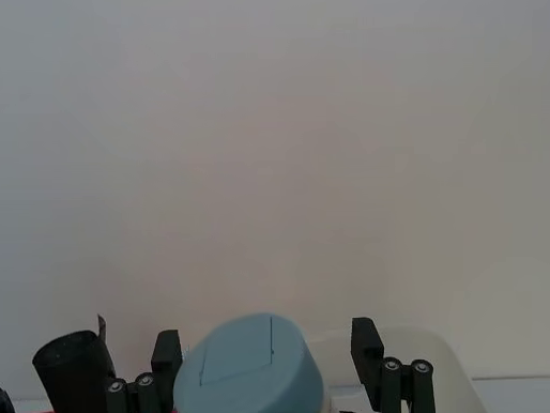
Q1. What depth does the camera see the spot at (x=132, y=247) at? Answer in m. Return JSON.
A1. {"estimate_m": 0.398}

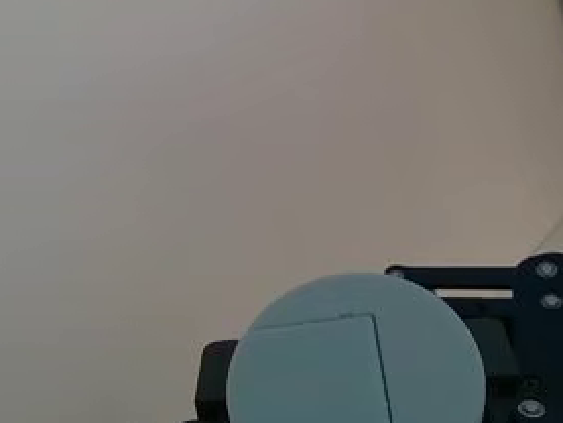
Q2. What depth does the camera see the spot at (x=78, y=228) at? Answer in m. Return JSON.
A2. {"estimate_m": 0.470}

